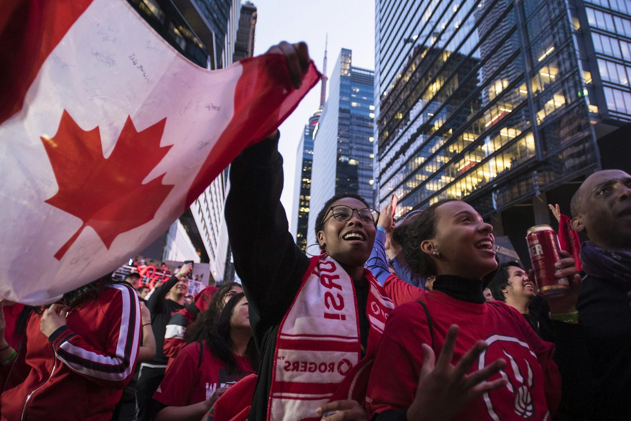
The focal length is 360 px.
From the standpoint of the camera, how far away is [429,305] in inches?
60.8

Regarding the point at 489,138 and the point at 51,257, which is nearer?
the point at 51,257

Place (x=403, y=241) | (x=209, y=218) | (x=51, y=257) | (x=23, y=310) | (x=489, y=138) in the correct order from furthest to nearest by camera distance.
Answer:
1. (x=209, y=218)
2. (x=489, y=138)
3. (x=23, y=310)
4. (x=403, y=241)
5. (x=51, y=257)

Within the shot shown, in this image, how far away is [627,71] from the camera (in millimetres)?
26840

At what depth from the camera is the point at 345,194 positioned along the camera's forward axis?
91.2 inches

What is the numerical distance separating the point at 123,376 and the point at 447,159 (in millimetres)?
49294

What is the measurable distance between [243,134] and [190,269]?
4170 millimetres

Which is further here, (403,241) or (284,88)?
(403,241)

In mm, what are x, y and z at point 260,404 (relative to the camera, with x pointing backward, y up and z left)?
(-1556, -821, 228)

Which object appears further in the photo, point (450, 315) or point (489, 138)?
point (489, 138)

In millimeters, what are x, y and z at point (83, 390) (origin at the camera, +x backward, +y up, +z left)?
(-2086, -996, 1276)

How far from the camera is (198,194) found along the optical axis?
157cm

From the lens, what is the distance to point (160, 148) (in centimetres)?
159

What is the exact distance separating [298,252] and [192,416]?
1437 millimetres

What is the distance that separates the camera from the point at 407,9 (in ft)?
209

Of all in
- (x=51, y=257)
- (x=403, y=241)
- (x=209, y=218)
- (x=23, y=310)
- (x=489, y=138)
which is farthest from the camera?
(x=209, y=218)

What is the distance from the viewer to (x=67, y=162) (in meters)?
1.52

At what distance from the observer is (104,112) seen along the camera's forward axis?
5.13 feet

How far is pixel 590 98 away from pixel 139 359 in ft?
105

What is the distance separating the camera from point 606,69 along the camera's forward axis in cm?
2620

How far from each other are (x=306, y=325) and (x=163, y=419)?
158 centimetres

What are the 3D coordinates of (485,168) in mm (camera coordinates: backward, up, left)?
(-38681, 4603, -18473)

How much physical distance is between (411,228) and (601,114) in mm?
30610
